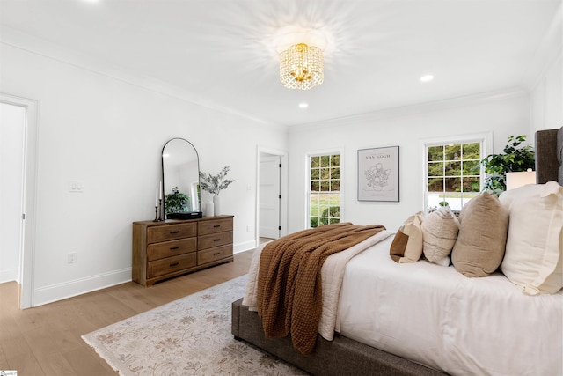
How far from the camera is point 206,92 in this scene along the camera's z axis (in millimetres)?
3996

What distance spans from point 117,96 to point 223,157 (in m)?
1.80

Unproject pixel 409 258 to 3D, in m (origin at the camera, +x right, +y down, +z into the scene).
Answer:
(0.78, 0.43, 1.62)

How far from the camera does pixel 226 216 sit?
4.20 metres

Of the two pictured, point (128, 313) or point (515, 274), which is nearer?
point (515, 274)

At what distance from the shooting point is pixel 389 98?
4.16 metres

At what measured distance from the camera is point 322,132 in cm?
557

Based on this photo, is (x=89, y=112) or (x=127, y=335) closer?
(x=127, y=335)

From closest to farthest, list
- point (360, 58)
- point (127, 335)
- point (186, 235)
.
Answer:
point (127, 335)
point (360, 58)
point (186, 235)

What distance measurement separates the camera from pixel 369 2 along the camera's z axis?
6.77 feet

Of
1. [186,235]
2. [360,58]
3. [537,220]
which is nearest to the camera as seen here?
[537,220]

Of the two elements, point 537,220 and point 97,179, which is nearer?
point 537,220

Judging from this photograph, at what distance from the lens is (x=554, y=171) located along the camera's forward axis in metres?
2.07

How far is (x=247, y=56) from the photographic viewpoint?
9.57ft

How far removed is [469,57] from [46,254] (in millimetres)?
4919

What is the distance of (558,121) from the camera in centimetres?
261

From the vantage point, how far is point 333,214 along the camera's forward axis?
550 centimetres

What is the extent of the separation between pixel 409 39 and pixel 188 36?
2112 mm

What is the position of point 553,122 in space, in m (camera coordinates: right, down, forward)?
(2.78, -0.66, 2.73)

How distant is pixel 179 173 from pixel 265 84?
176 centimetres

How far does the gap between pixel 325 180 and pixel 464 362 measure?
4.52m

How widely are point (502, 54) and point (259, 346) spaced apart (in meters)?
3.69

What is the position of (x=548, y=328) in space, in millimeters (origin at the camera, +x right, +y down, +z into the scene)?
(1102, 581, 1103)
